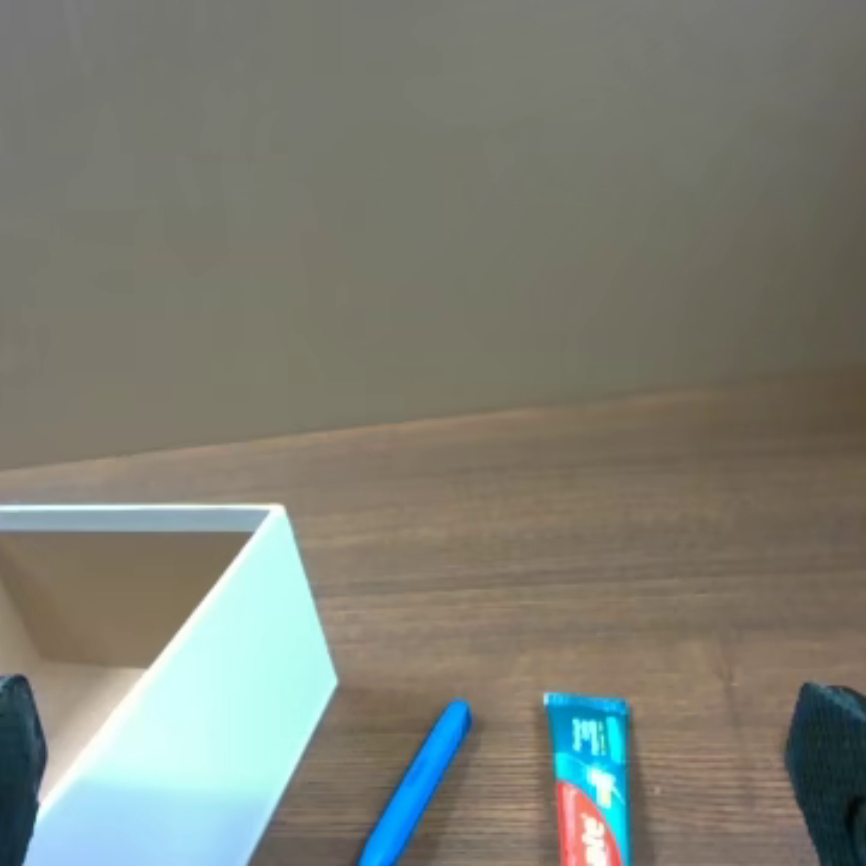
- Moving the toothpaste tube the least distance sideways to touch a side border, which border, right or left, would it touch?
A) left B) right
- B
- Reading the camera's view from left to right, is the gripper reached after the toothpaste tube?
A) no B) yes
- A
